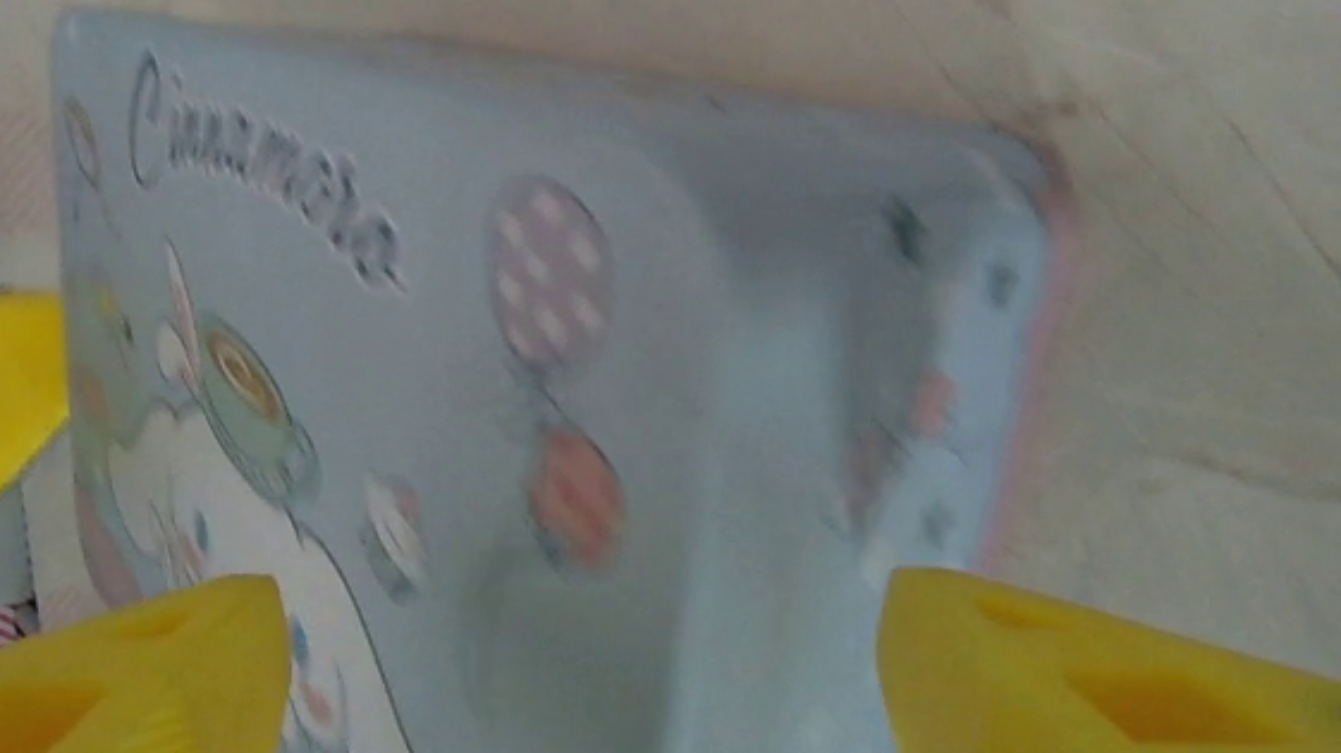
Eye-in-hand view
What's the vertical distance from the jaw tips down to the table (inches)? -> 2.8 inches
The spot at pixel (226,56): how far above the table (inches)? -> 2.9 inches
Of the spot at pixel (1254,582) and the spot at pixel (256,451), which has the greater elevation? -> The spot at pixel (256,451)
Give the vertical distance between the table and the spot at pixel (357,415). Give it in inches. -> 2.9 inches
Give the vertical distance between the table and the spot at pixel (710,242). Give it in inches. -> 2.8 inches
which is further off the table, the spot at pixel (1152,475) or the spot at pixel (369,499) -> The spot at pixel (369,499)
